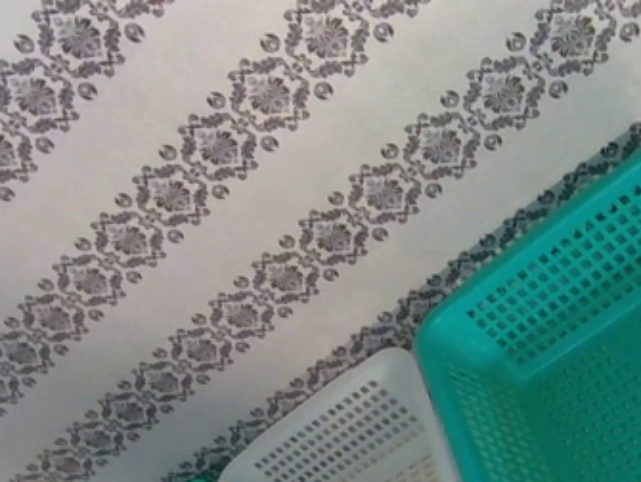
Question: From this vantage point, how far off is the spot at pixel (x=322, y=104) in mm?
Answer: 600

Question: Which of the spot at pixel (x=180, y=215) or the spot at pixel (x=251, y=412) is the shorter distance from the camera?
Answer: spot at pixel (x=180, y=215)

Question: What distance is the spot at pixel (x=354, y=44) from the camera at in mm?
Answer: 577

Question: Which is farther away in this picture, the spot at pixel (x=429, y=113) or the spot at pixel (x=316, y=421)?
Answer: spot at pixel (x=316, y=421)

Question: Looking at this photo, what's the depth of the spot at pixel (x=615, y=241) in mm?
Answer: 644

